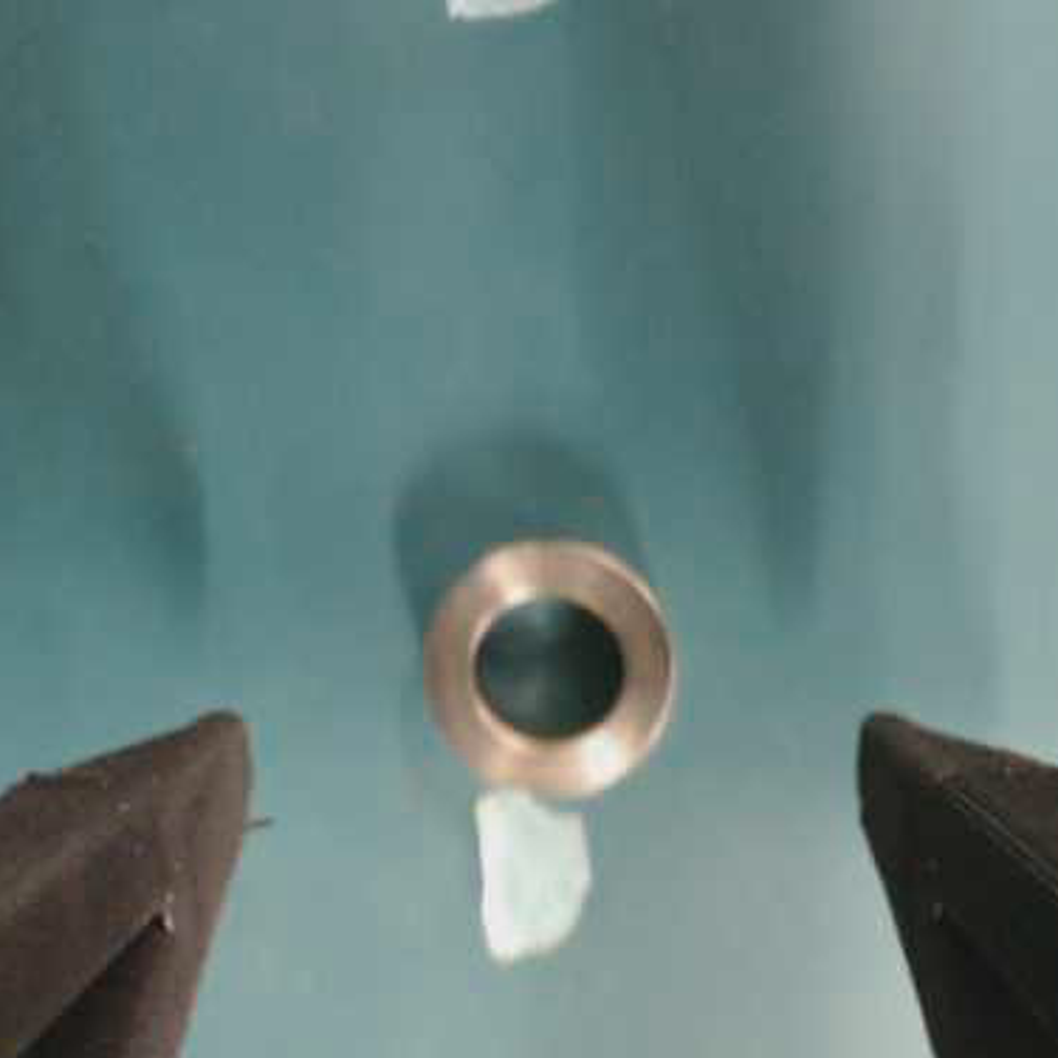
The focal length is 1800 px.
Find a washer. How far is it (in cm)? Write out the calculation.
Location: (551, 670)
Edges: (551, 540), (551, 797)
Span in pixels = 797 − 540 = 257 px
Actual span ≈ 2.4 cm
Depth = focal length × actual span ÷ span in pixels = 1800 × 2.4 ÷ 257 = 16.8 cm
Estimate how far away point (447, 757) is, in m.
0.186
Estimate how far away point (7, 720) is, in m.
0.184
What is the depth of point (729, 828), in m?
0.188
